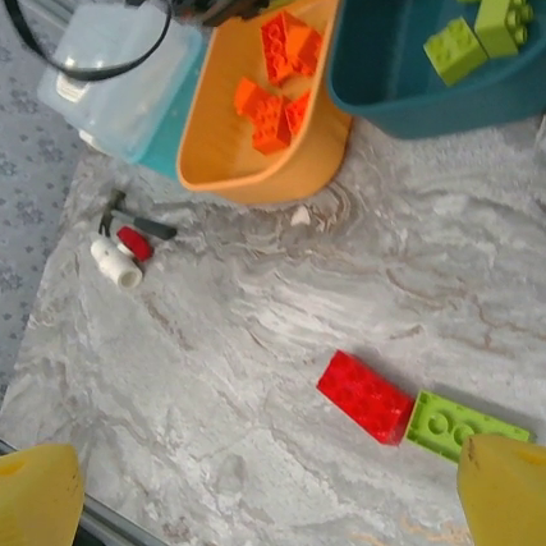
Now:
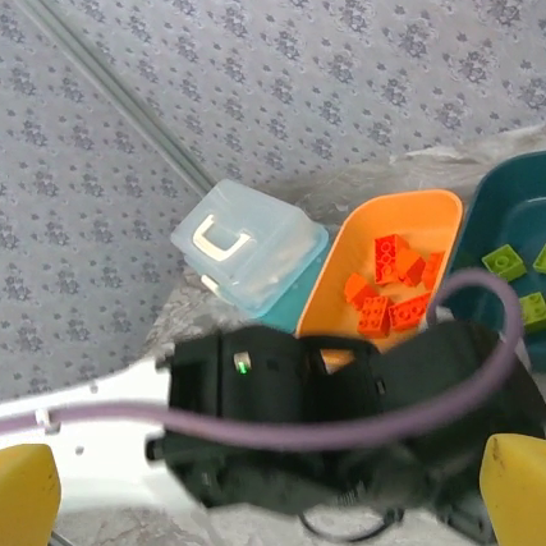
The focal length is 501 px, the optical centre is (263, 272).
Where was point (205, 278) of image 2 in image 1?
[82, 132]
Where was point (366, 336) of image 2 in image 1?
[265, 152]
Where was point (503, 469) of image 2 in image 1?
on the gripper
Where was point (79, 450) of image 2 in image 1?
out of view
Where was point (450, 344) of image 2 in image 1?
moved
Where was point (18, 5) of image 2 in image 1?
out of view
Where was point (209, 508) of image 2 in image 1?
moved
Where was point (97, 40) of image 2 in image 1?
out of view
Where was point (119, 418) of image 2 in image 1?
out of view
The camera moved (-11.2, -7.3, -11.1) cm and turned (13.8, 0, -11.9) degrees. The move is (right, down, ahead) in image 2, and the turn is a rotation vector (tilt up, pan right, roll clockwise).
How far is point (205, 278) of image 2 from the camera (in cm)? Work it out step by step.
Match in image 1: (82, 132)
Lens distortion: small
Corrected for the turn = (82, 132) rotated by (-13.8, 0, 11.9) degrees = (109, 223)
Shift in x = 109 - 205 = -96 px
Pixels from centre = 109 - 263 = -154 px
Depth = (focal length * move right - pixels from centre * move ahead) / shift = (501 * (-11.2) - (-154) * (-11.1)) / (-96) = (-5611.2 - 1709.4) / (-96) = -7320.6 / (-96) = 76.3 cm
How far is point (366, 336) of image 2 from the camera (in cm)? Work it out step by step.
Match in image 1: (265, 152)
Lens distortion: small
Corrected for the turn = (265, 152) rotated by (-13.8, 0, 11.9) degrees = (277, 277)
Shift in x = 277 - 366 = -89 px
Pixels from centre = 277 - 263 = 14 px
Depth = (focal length * move right - pixels from centre * move ahead) / shift = (501 * (-11.2) - 14 * (-11.1)) / (-89) = (-5611.2 - (-155.4)) / (-89) = -5455.8 / (-89) = 61.3 cm
